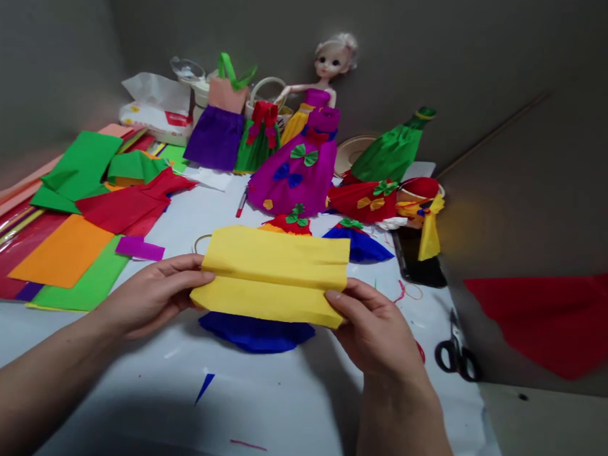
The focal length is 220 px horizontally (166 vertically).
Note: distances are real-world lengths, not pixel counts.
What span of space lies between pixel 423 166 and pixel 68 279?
0.749m

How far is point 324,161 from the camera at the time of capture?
1.282 feet

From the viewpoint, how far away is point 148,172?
0.384 metres

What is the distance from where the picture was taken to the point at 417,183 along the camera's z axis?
1.859 feet

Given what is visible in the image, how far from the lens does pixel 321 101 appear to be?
0.444 metres

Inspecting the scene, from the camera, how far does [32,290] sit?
0.205 m

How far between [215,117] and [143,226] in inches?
12.26

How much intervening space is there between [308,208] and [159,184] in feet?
0.950

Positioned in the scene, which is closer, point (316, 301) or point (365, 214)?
point (316, 301)

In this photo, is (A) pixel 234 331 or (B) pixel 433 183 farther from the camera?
(B) pixel 433 183

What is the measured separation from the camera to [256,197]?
44.5 cm

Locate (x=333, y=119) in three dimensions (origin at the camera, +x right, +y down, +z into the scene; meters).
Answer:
(0.039, -0.209, 0.357)

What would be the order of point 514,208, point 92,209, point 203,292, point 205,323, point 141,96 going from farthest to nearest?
point 514,208 → point 141,96 → point 92,209 → point 205,323 → point 203,292

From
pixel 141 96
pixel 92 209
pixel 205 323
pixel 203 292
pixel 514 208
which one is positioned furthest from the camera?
pixel 514 208

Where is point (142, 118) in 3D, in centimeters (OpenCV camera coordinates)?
(-36.3, -33.4, 45.7)

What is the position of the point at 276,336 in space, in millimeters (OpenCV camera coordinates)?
(-33, 175, 262)

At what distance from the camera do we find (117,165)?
348 millimetres

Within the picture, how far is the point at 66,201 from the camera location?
0.896ft

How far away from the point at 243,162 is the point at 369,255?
14.16 inches

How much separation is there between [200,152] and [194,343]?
1.541ft

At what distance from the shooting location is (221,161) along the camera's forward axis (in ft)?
1.588

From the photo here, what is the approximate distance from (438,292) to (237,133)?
0.562m

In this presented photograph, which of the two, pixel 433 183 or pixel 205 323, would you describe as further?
pixel 433 183
